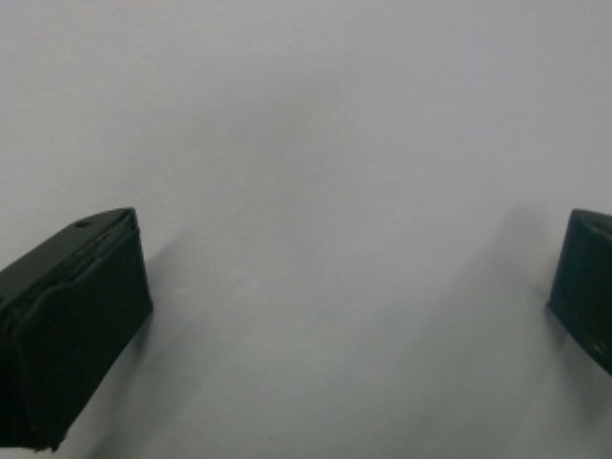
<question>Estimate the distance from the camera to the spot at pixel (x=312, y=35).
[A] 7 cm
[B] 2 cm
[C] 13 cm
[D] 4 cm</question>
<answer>[C] 13 cm</answer>
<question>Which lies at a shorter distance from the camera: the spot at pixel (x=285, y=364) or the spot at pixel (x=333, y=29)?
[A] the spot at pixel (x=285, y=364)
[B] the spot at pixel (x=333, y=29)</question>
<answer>[A] the spot at pixel (x=285, y=364)</answer>
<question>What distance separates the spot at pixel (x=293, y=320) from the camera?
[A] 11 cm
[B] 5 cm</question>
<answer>[A] 11 cm</answer>
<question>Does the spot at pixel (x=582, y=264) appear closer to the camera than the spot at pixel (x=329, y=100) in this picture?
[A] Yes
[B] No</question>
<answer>[A] Yes</answer>
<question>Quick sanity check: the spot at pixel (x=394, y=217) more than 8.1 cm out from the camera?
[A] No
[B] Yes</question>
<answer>[B] Yes</answer>
